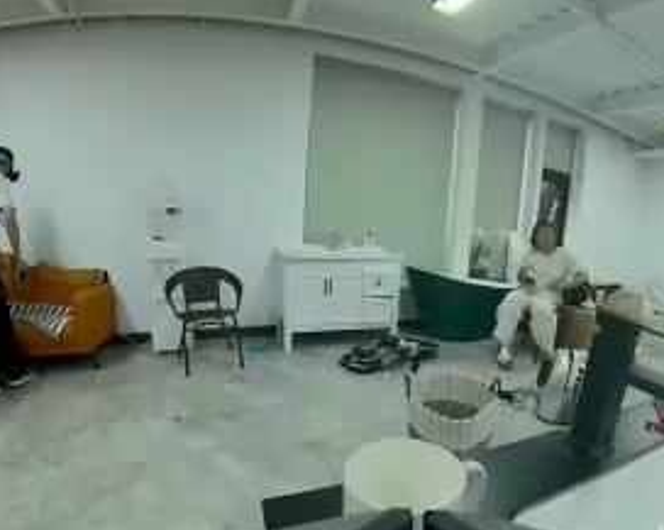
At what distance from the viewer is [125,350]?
285.4 centimetres

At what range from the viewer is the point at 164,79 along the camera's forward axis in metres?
2.931

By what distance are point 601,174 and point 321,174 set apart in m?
3.620

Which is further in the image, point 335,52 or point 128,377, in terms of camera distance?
point 335,52

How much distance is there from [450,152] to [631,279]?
11.516ft

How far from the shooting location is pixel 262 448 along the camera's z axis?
1585 millimetres

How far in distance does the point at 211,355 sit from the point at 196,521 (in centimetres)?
176.3

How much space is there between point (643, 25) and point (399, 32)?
2.028m

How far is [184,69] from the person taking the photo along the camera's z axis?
295.9cm

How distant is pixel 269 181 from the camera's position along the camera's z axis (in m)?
3.230

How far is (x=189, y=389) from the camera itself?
7.219ft

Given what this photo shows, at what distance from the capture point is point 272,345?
9.997 ft

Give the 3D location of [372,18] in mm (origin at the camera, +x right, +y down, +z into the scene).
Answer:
(262, -2181, 3043)

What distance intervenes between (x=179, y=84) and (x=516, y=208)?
11.936 feet

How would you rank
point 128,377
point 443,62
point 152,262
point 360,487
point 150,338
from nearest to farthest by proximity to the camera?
point 360,487 < point 128,377 < point 152,262 < point 150,338 < point 443,62

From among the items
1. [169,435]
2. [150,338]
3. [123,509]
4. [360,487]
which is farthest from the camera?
[150,338]

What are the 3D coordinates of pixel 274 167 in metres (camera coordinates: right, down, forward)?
(-0.496, -0.832, 3.224)

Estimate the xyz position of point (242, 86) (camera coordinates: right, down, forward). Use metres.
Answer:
(-0.773, -1.493, 3.086)

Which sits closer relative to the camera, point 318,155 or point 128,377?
point 128,377

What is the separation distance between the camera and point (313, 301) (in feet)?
9.578

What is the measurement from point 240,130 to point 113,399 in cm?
222.6

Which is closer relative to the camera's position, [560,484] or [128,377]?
[560,484]

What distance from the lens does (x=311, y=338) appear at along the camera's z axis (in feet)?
10.687
